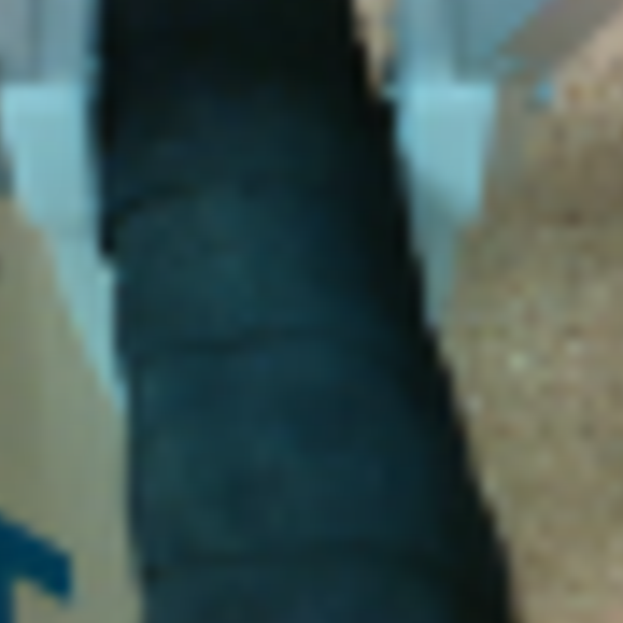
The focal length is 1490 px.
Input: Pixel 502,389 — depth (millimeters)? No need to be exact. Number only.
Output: 278
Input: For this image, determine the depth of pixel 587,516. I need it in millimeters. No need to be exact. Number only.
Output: 259
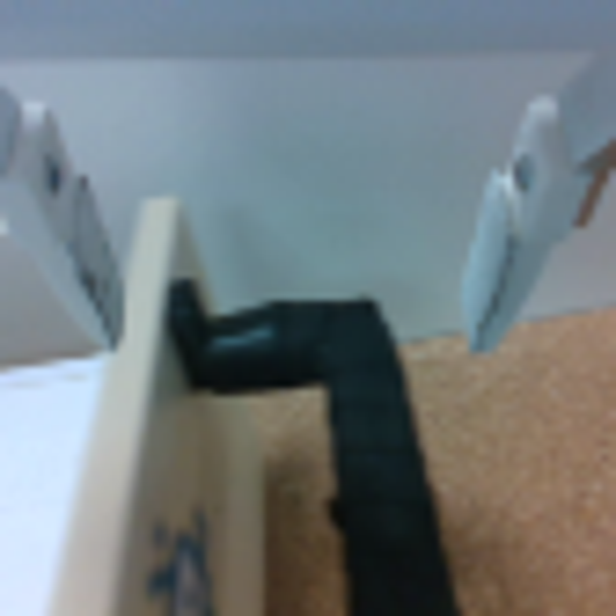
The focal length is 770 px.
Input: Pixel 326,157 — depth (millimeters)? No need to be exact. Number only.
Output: 407
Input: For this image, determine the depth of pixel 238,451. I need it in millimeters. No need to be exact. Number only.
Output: 359
